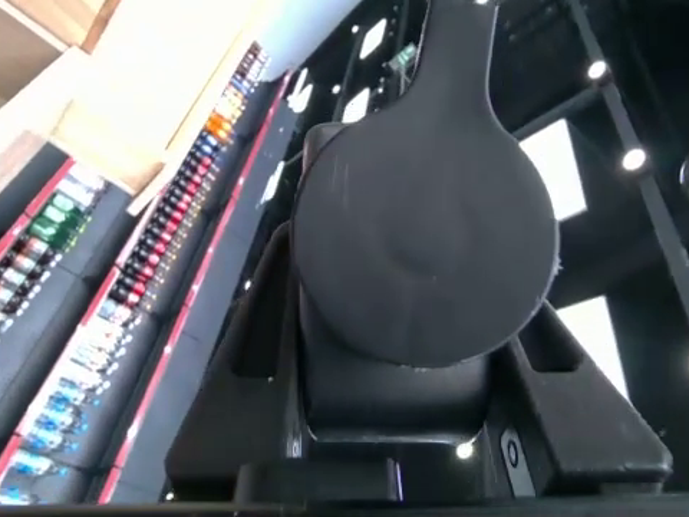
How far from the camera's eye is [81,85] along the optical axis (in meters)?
0.62

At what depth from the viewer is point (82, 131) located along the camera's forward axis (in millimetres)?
669

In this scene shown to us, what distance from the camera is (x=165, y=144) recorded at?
72.4cm

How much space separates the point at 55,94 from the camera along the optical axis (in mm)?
565

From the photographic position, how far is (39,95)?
523 millimetres

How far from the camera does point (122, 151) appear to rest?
695mm

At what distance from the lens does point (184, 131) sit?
74.2 centimetres
